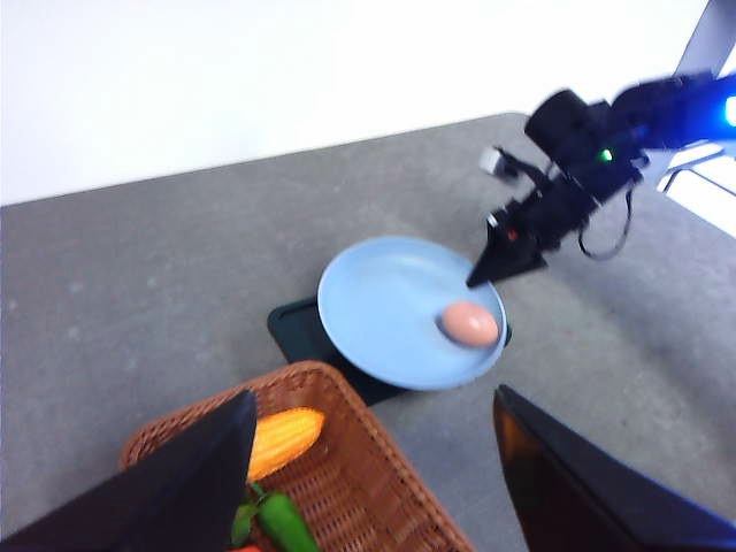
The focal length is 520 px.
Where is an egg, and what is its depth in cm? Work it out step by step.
Pixel: (468, 322)
Edges: (442, 324), (497, 324)
Apparent size = 497 − 442 = 55 px
Physical size ≈ 6.3 cm
Depth = focal length × physical size ÷ apparent size = 520 × 6.3 ÷ 55 = 59.6 cm
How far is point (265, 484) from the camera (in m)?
0.46
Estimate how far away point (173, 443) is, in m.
0.10
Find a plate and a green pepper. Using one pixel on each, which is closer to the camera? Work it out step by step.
Plate: pixel (386, 288), depth ≈ 66.5 cm
Green pepper: pixel (280, 518), depth ≈ 41.0 cm
Compare the depths: 41.0 < 66.5
Closer to the camera: green pepper
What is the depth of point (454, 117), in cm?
110.7
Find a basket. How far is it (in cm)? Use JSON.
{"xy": [361, 497], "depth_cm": 46.2}
